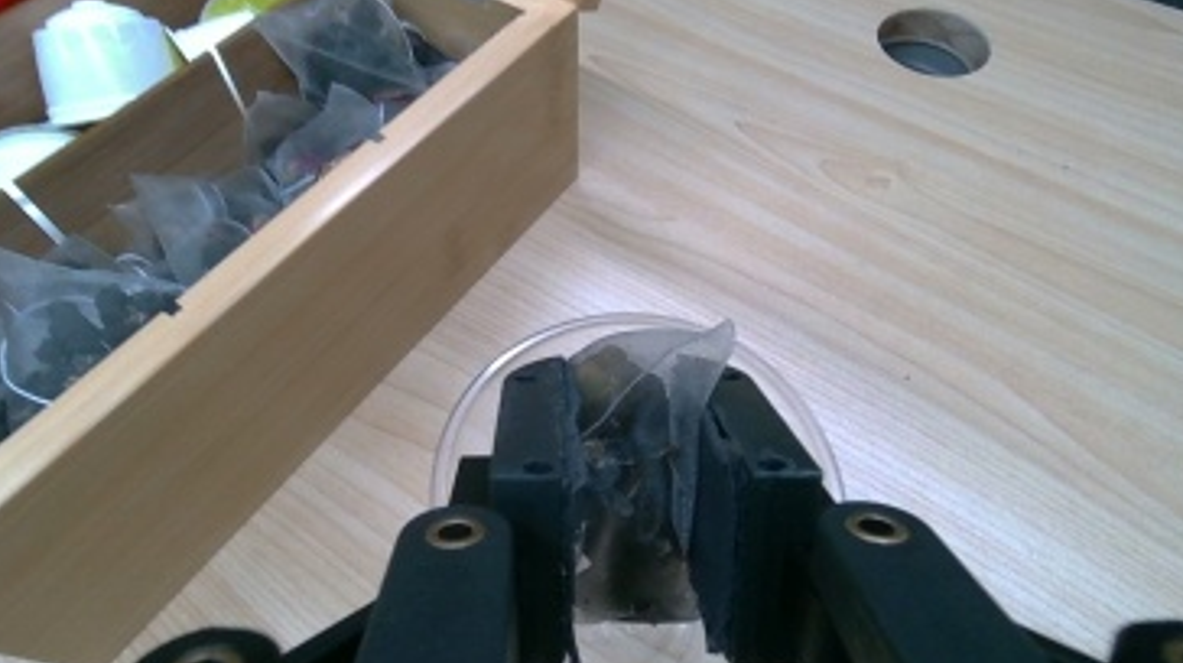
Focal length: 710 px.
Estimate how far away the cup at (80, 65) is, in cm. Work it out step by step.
Real size ≈ 4.0 cm
Endpoints: (43, 91), (149, 20)
Size in pixels = √((149 - 43)² + (91 - 20)²) = 128 px
Depth = focal length · real size / size in pixels = 710 · 4.0 / 128 = 22.2 cm
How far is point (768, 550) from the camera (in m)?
0.074
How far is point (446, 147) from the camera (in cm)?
20.3
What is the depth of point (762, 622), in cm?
7.6
